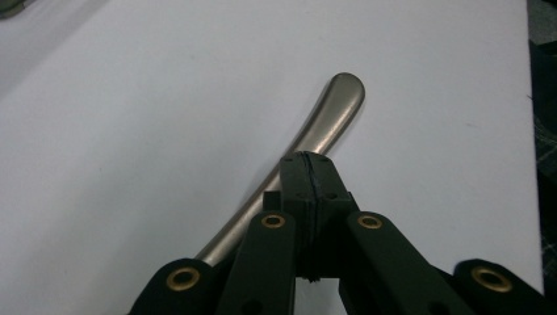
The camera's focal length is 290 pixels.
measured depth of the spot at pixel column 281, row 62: 0.15 m
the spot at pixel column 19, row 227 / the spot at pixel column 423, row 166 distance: 0.16 m
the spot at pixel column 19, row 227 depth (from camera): 0.10 m
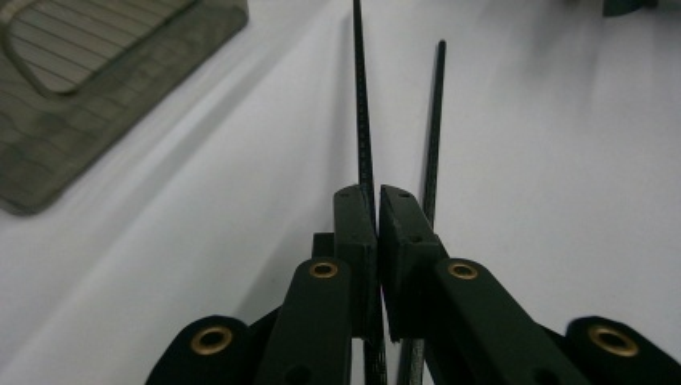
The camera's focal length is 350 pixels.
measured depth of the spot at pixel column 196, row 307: 0.12 m
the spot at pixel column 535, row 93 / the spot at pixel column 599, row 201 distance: 0.07 m
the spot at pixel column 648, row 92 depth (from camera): 0.21 m
